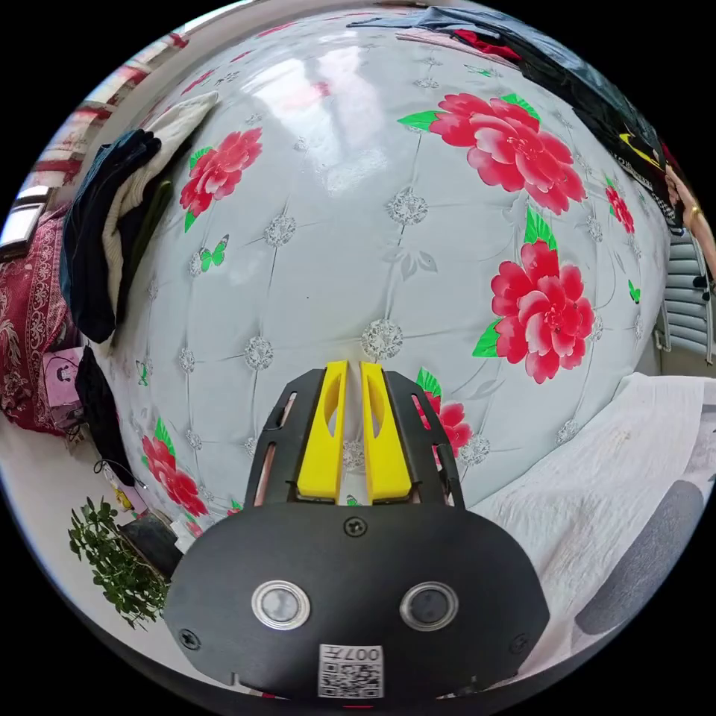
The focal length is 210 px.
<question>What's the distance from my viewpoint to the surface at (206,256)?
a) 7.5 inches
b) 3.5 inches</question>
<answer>a</answer>
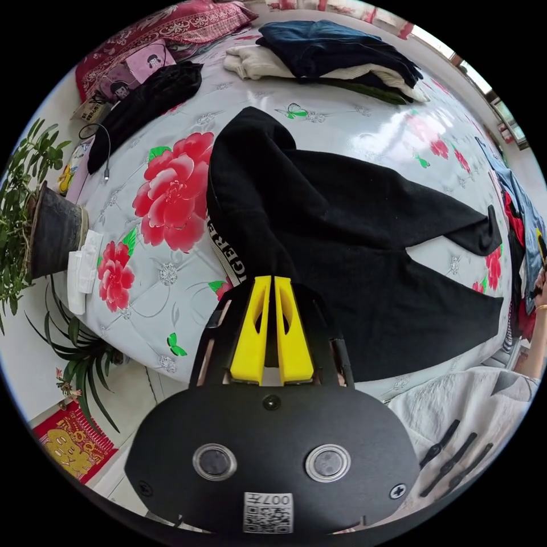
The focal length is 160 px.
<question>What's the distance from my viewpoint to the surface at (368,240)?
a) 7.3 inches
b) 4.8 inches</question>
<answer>a</answer>
